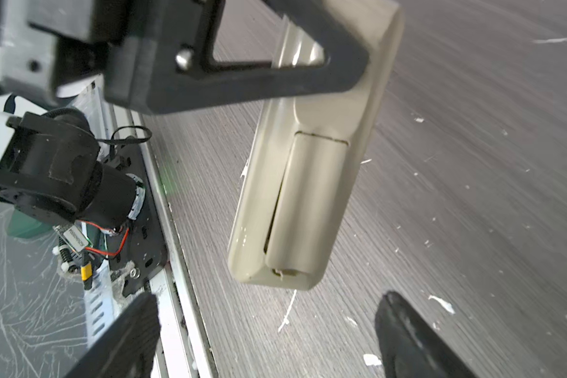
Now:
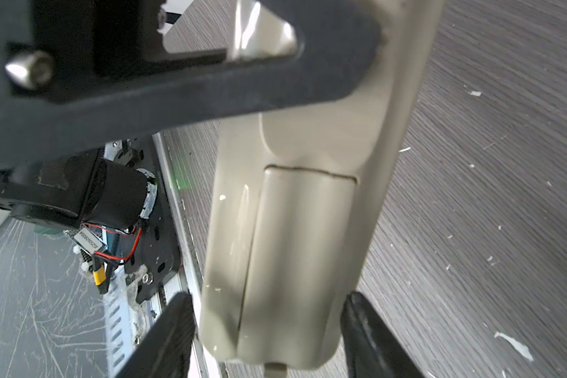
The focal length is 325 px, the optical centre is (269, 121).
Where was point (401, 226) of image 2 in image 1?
[362, 220]
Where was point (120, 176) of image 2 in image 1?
[112, 178]
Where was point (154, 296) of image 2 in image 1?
[139, 290]
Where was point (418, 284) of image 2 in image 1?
[375, 264]
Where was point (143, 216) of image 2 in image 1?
[131, 217]
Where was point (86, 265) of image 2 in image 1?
[66, 265]
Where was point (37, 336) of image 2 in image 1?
[5, 339]
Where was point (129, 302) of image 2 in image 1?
[114, 297]
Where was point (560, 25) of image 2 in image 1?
[477, 74]
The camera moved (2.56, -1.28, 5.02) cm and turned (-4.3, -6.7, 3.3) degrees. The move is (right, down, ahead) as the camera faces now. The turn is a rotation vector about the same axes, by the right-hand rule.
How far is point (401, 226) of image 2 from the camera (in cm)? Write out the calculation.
Same point in image 1: (362, 220)
Lens distortion: small, but non-square pixels can throw off triangulation
Estimated depth ≈ 21.3 cm
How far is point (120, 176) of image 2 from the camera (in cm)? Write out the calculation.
Same point in image 1: (112, 178)
Lens distortion: small
Without the rotation = (112, 178) rotated by (4.3, 6.7, -3.3) degrees = (161, 158)
Parallax in x = 161 − 120 = 41 px
Pixels from centre = 161 − 269 = -108 px
Depth = (focal length × move right − pixels from centre × move ahead) / parallax = (325 × 2.56 − (-108) × 5.02) / 41 = (832 − (-542.16)) / 41 = 1374.16 / 41 = 33.5 cm
